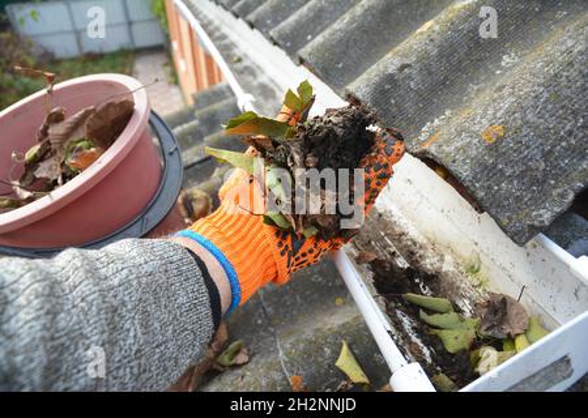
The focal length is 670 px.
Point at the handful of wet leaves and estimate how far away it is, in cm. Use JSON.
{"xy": [302, 157], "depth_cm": 58.9}
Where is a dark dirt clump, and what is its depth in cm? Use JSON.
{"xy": [323, 154], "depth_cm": 58.9}
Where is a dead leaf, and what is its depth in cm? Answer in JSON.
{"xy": [109, 122], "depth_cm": 73.8}
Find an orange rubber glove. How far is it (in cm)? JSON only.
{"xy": [269, 242], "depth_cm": 62.3}
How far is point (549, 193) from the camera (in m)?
0.528
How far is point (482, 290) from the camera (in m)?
0.616
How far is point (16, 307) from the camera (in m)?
0.460
